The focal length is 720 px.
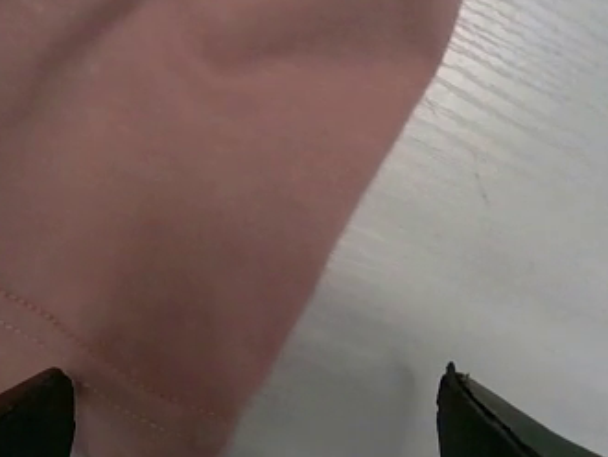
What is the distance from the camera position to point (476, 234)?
0.540ft

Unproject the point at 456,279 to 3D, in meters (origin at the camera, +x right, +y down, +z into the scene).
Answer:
(0.035, 0.012, 0.165)

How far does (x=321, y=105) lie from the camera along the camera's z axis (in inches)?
6.24

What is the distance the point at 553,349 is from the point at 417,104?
6.5 cm

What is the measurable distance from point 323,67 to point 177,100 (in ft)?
0.104

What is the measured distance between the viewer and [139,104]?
15.6cm

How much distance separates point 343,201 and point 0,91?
0.245 ft

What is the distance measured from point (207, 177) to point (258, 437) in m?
0.061

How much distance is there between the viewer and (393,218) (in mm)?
163

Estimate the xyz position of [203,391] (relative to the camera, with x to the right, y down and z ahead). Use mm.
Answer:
(-23, 37, 161)

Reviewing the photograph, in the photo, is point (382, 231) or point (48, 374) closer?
point (48, 374)

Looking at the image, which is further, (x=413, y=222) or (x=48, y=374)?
(x=413, y=222)

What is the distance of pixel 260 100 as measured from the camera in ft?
0.517

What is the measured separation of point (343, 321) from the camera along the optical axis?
16.4 cm

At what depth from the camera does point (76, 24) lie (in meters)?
0.151

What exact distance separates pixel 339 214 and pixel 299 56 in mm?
35

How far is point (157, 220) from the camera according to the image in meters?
0.158

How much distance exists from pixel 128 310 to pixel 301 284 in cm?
3.9

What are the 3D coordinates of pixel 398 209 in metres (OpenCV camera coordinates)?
(0.021, -0.004, 0.163)

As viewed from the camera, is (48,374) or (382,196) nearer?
(48,374)

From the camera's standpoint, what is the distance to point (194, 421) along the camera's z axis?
0.530ft
